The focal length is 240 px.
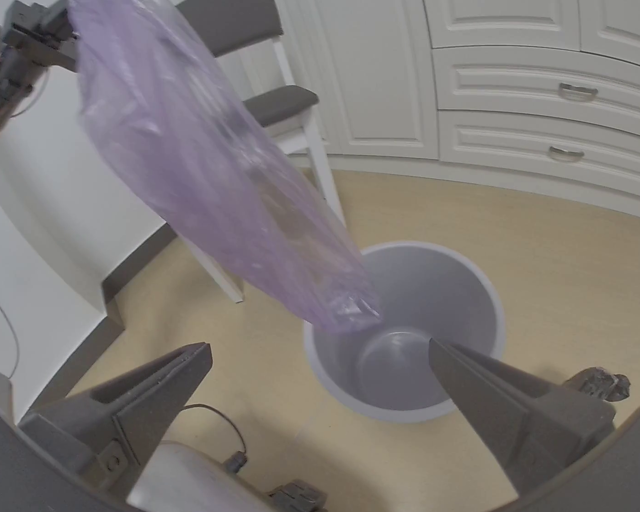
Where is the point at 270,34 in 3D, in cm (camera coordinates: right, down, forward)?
(-14.0, -61.5, 48.5)

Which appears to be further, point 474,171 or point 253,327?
point 474,171

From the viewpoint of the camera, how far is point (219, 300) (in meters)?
0.689

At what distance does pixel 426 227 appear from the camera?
2.147ft

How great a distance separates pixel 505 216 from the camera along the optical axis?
1.898 ft

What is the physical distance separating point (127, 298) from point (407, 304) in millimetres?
1057

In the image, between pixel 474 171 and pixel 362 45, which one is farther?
pixel 474 171

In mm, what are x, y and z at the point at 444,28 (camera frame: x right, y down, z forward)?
(330, -576, 398)

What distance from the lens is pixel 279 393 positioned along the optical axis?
459 millimetres

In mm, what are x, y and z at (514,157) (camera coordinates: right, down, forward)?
(590, -280, 551)

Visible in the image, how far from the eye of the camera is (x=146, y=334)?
66.4cm

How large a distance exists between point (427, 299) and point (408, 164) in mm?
624

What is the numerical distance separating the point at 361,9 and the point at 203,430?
3.794 ft

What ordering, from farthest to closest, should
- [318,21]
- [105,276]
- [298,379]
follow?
1. [105,276]
2. [318,21]
3. [298,379]

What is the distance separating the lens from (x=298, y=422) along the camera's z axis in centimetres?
41.0

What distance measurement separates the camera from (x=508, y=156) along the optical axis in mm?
562

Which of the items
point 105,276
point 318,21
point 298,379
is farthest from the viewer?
point 105,276

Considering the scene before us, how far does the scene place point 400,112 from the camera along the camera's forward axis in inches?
26.21

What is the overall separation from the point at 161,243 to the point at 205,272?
405 mm

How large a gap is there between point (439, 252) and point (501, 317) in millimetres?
117

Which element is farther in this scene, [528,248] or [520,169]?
[520,169]

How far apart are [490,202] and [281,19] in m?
0.953

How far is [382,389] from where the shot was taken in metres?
0.409
